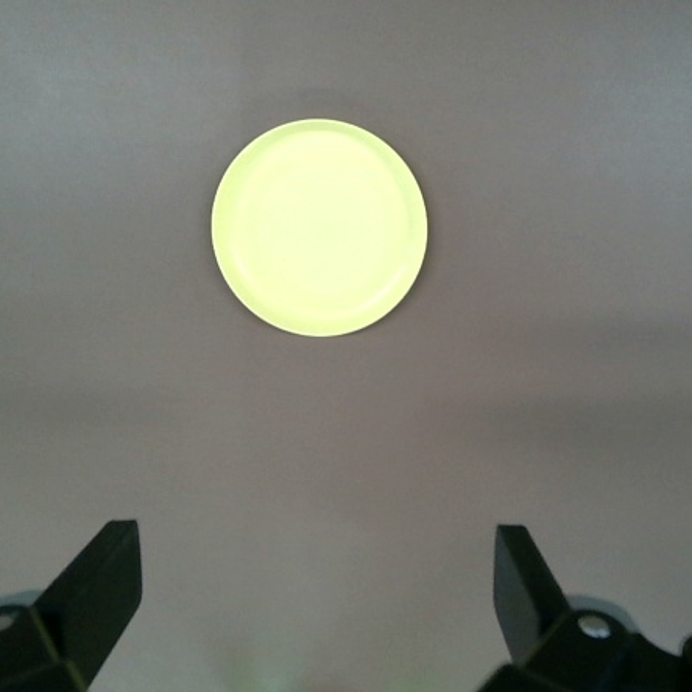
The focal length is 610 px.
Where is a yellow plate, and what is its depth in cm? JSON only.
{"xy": [320, 231], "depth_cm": 52.4}
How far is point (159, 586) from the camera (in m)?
0.61
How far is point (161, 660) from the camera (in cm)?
63.1
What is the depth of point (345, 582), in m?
0.61
